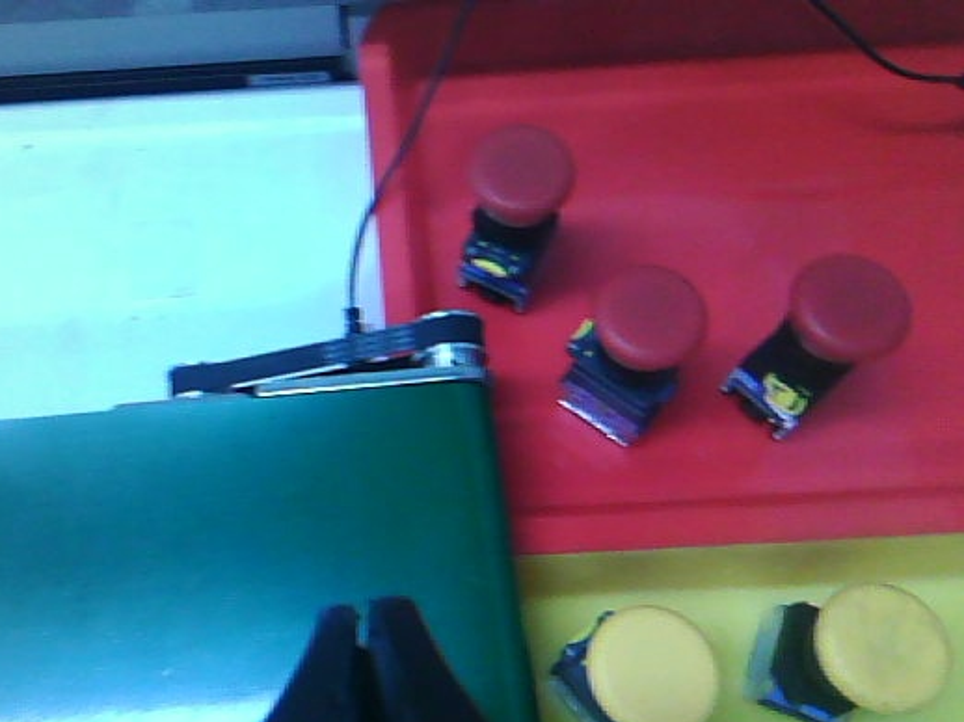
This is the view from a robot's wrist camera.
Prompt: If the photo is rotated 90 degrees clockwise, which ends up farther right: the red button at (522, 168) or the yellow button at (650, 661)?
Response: The red button

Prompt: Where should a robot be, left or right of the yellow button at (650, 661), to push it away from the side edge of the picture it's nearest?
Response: Right

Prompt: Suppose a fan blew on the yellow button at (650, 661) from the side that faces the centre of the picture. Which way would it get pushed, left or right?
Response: Right

